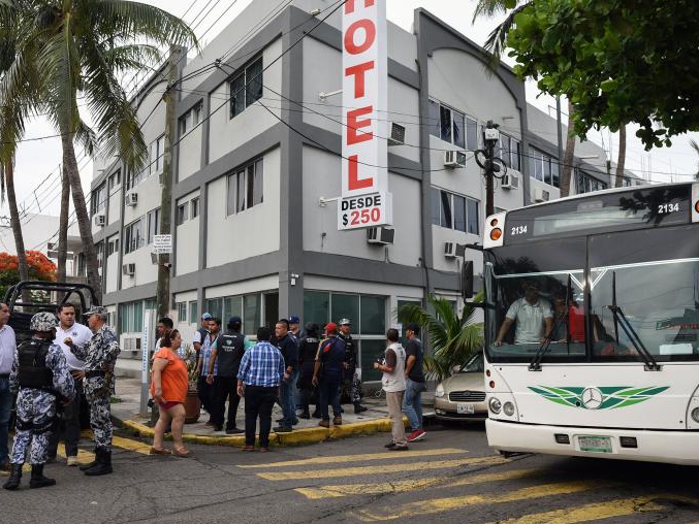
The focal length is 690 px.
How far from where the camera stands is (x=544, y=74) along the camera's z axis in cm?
788

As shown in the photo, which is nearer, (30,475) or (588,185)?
(30,475)

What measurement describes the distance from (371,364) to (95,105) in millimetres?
9706

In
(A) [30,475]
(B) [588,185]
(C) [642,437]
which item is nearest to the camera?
(C) [642,437]

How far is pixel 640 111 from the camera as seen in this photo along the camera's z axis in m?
7.31

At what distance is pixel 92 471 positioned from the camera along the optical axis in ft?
25.7

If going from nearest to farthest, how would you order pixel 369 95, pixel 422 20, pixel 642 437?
pixel 642 437 < pixel 369 95 < pixel 422 20

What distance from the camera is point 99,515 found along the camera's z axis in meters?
6.07

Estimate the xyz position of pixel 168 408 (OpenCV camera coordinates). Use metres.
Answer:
(-2.41, 1.96, 9.05)

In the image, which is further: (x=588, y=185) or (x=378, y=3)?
(x=588, y=185)

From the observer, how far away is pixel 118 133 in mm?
16705

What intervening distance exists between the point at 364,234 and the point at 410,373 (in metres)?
8.24

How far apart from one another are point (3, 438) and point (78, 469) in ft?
3.07

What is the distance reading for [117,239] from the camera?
30.3 metres

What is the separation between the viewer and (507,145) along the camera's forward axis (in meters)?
25.6

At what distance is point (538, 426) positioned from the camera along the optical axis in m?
7.02

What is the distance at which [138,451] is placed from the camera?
9675 mm

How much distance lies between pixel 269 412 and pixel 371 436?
2460mm

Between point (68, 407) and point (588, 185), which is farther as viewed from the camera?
point (588, 185)

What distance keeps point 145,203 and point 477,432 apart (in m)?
19.0

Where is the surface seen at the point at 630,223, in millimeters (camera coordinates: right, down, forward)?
(2838, -393, 7070)

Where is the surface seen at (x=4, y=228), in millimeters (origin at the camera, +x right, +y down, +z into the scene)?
(-27447, -2666, 53383)

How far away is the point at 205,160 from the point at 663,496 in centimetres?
1701
